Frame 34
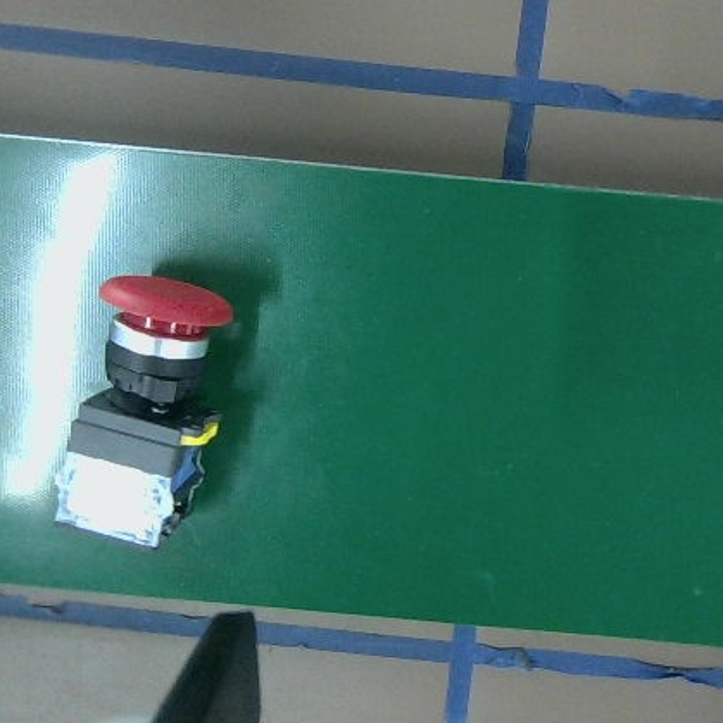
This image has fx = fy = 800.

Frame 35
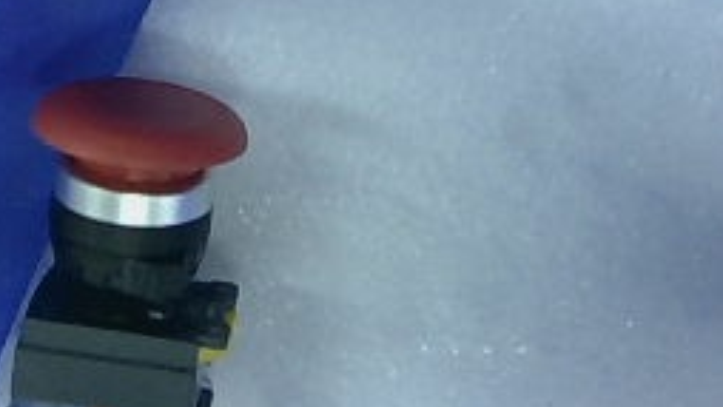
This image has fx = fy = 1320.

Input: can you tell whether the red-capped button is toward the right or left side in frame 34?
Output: Left.
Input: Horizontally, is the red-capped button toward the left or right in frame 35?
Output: Left.
